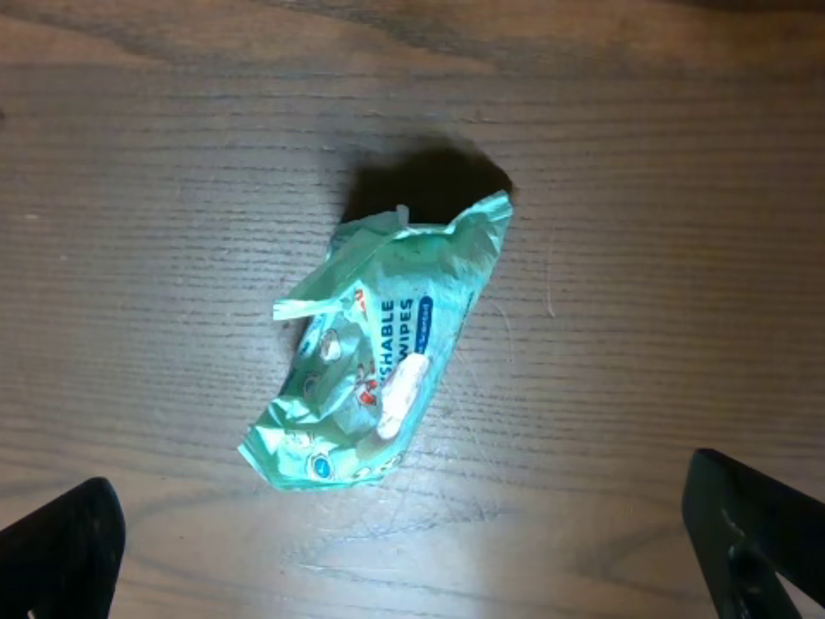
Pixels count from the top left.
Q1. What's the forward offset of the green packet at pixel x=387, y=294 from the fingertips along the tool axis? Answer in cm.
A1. 7.1 cm.

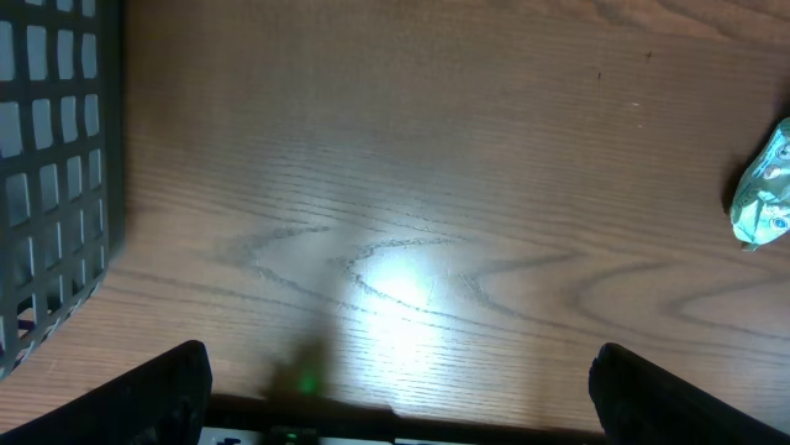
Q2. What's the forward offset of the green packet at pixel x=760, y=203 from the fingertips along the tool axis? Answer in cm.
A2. 20.6 cm.

